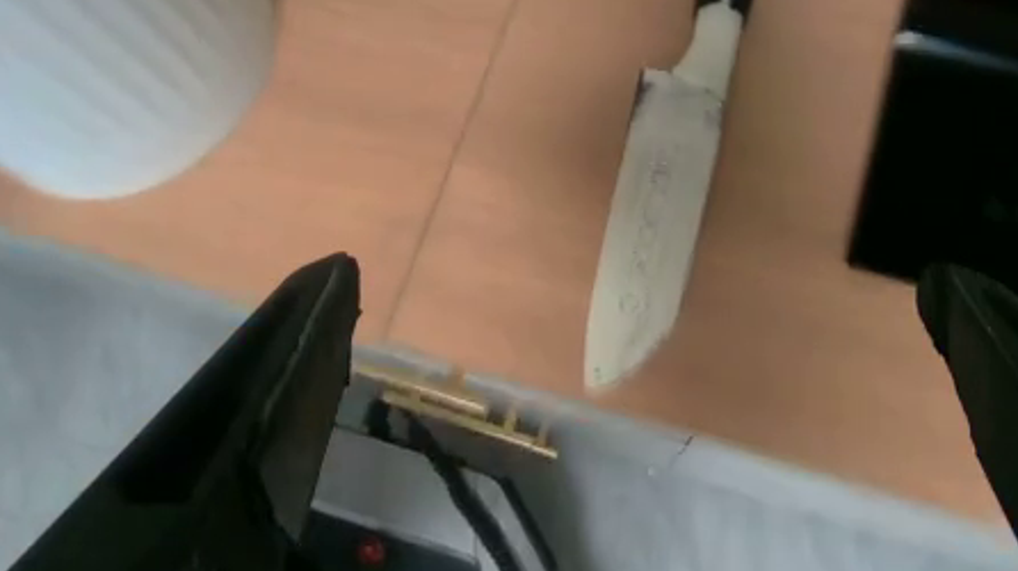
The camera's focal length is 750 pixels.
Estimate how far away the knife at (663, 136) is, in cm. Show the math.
True span ≈ 4.3 cm
Edge pixels: (627, 128), (717, 148)
Apparent span = √((717 - 627)² + (148 - 128)²) = 92 px
Distance = focal length × true span / apparent span = 750 × 4.3 / 92 = 35.1 cm
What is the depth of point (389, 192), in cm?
35.5
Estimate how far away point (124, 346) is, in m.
1.201
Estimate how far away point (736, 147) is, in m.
0.352
